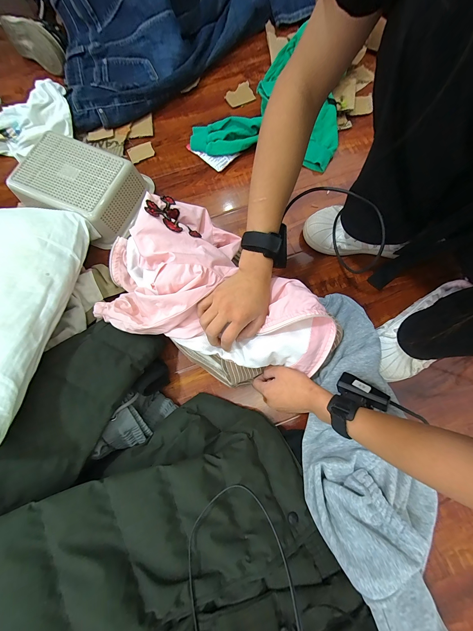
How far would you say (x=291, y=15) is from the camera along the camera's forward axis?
2.264ft

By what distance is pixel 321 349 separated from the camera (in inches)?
15.12

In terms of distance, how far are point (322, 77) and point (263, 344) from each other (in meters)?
0.326

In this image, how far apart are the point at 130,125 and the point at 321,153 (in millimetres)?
467

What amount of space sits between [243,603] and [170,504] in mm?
135

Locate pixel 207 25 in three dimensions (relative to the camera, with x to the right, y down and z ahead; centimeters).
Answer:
(-7.7, -77.4, 65.6)

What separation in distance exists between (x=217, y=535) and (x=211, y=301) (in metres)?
0.296

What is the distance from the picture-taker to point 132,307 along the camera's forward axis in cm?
43.9

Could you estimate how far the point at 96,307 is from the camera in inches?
16.78

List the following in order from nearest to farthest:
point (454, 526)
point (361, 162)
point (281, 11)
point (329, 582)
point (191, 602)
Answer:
point (191, 602)
point (329, 582)
point (454, 526)
point (361, 162)
point (281, 11)

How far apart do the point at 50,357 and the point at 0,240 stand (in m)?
0.220

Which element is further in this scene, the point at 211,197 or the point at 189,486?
the point at 211,197

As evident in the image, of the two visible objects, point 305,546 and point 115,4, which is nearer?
point 305,546

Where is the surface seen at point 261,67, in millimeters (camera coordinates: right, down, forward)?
(70, -675, 668)

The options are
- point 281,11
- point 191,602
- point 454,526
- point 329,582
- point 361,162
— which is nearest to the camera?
point 191,602

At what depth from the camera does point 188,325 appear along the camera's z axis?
1.292 ft

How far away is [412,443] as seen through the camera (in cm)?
25.5

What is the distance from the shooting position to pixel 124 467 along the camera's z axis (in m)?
0.349

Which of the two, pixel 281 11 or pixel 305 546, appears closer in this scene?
pixel 305 546

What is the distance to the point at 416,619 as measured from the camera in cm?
31.2

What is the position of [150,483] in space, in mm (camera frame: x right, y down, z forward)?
(-103, 201, 294)

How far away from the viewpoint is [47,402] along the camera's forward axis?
0.323 metres

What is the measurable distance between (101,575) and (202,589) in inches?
4.38
